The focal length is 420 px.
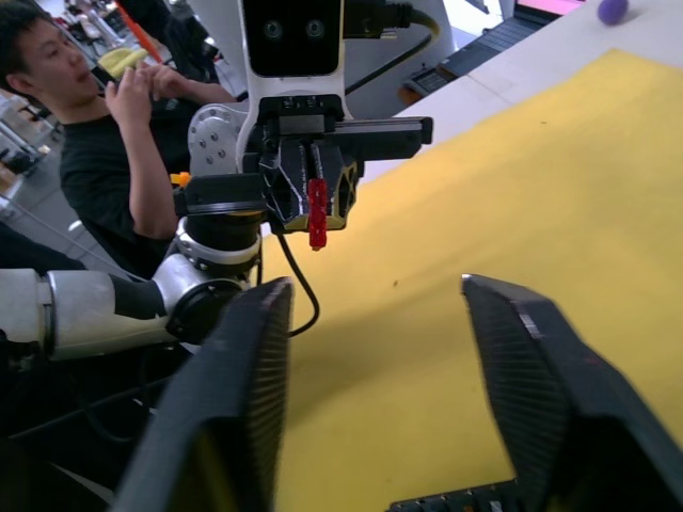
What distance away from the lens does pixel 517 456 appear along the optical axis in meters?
0.074

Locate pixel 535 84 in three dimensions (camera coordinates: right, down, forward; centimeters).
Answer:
(23.7, -21.4, 52.4)

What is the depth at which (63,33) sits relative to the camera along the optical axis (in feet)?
2.881

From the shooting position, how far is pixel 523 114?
1.586ft

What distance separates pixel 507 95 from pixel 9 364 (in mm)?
578

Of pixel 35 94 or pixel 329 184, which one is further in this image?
pixel 35 94

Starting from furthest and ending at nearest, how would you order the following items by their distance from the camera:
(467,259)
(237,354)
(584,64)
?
1. (584,64)
2. (467,259)
3. (237,354)

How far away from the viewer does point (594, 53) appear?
1.686ft

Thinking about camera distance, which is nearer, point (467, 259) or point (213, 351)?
point (213, 351)

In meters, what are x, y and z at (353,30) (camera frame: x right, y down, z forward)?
(0.003, -0.098, 0.182)

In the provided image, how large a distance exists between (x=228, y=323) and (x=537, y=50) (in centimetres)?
64.8

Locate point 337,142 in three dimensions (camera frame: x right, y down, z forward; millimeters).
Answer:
(-4, -50, 189)

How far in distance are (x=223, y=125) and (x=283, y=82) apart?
95 millimetres

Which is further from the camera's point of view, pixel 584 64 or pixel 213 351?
pixel 584 64

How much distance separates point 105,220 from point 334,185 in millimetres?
901

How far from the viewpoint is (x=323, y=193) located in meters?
0.144

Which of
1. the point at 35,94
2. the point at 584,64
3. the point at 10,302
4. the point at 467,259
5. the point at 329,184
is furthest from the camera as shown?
the point at 35,94

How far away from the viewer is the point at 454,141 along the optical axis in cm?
50.9

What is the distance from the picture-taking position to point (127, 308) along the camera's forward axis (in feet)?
1.047

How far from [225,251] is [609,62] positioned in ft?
1.551

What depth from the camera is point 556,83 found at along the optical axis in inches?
19.85

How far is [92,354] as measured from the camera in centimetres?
31.7

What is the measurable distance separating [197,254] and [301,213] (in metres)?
0.211
